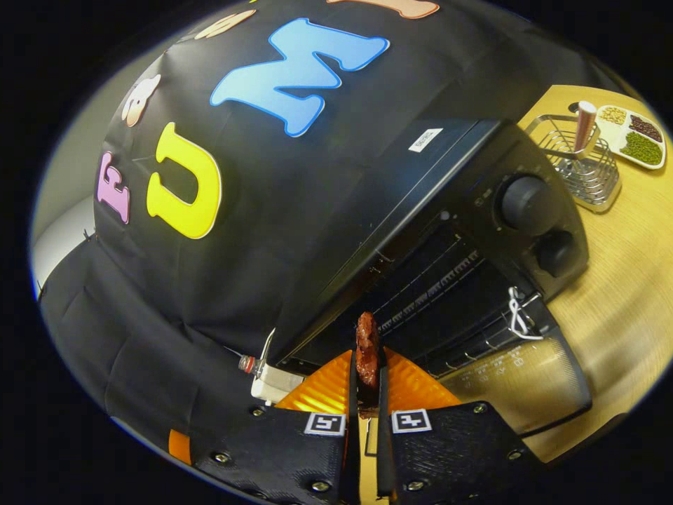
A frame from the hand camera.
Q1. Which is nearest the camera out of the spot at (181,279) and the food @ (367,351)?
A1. food @ (367,351)

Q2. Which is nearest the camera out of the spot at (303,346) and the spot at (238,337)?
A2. spot at (303,346)

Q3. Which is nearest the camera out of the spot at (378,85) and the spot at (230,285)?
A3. spot at (378,85)

